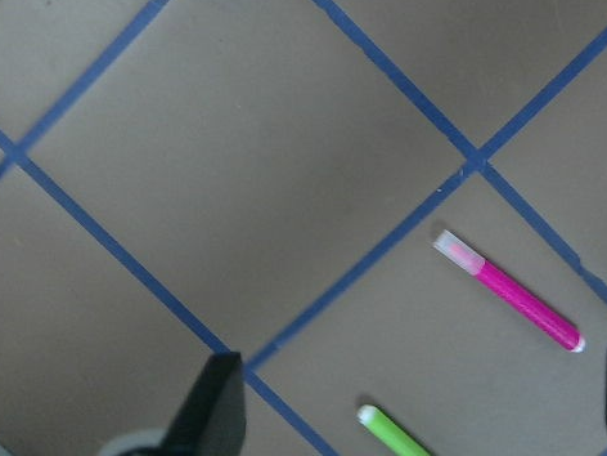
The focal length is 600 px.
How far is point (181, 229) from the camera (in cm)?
44.4
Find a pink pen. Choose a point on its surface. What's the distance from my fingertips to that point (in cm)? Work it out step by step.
Where the fingertips would meet: pixel (420, 362), depth ~ 16.0 cm
Pink pen: pixel (495, 281), depth ~ 42.9 cm
Ahead = object depth - fingertip depth = 42.9 - 16.0 = 26.9 cm
Right of the fingertips ~ 7.3 cm
Down from the fingertips ~ 3.9 cm
Total distance = sqrt(ahead**2 + right**2 + down**2) = sqrt(26.9**2 + 7.3**2 + 3.9**2) = 28.1 cm
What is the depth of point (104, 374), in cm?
46.2
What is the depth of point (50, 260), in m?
0.45
